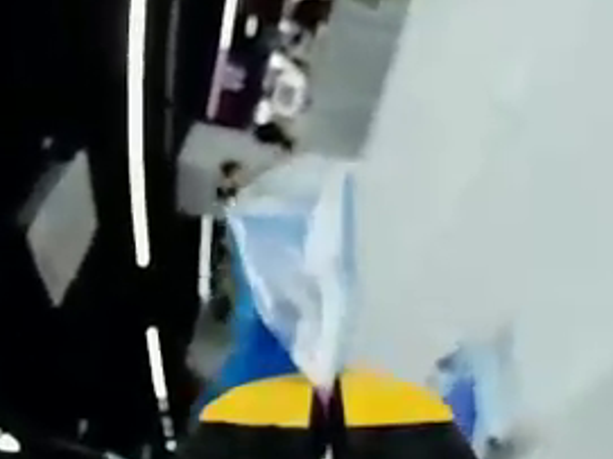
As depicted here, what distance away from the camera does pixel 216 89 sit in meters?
3.79

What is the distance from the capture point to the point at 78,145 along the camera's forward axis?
3307 mm

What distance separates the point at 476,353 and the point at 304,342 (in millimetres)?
307

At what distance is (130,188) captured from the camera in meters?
4.39

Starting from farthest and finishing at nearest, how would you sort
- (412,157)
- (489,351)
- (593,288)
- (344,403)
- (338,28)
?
1. (338,28)
2. (412,157)
3. (489,351)
4. (593,288)
5. (344,403)

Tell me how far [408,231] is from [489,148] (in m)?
0.24

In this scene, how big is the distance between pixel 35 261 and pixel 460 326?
340.3 centimetres

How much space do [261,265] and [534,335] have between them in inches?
9.66

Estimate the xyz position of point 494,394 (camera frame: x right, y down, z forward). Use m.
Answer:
(0.138, 0.128, 0.326)

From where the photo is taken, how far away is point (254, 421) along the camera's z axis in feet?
0.30

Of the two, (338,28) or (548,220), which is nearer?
(548,220)

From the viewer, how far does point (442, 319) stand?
0.46m

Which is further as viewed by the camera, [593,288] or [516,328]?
[516,328]

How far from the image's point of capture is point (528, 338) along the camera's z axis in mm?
299

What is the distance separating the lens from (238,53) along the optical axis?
370.1 cm

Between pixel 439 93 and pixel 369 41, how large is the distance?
53.6cm

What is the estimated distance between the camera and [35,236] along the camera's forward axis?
9.848 feet

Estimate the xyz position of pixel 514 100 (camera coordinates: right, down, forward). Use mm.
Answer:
(181, -108, 378)

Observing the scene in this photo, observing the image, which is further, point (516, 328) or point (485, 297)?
point (485, 297)

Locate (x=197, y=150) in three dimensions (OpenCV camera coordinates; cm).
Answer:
(-105.9, -75.6, 454.8)

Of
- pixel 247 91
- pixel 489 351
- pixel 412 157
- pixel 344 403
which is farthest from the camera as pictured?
pixel 247 91

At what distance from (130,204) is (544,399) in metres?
4.62

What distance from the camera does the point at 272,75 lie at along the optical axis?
374.6 cm
